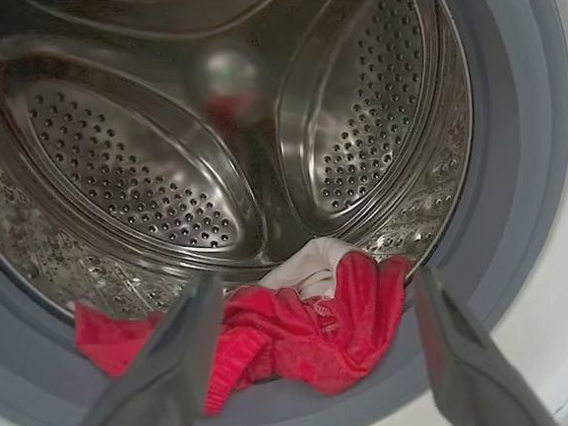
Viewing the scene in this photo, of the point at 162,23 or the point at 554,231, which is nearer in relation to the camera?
the point at 554,231

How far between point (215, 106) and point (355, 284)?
311 mm

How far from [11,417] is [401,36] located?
0.50m

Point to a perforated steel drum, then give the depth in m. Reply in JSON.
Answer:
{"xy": [146, 151], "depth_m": 0.597}

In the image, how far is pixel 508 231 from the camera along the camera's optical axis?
24.5 centimetres

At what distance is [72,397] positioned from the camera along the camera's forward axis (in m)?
0.27

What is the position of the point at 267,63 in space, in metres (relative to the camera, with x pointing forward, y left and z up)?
(0.549, 0.017, 0.167)

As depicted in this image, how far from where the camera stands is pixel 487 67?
22.7 centimetres

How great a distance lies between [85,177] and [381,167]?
36.5cm

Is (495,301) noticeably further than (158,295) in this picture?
No

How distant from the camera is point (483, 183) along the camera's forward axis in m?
0.26

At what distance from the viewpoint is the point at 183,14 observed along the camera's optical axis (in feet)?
1.73

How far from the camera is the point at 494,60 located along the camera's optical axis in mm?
217

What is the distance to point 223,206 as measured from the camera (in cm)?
62.5

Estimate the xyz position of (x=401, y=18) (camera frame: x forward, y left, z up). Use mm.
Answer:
(530, -132, 217)

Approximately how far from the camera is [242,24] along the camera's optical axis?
0.53 meters

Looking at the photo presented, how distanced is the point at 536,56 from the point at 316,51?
14.12 inches
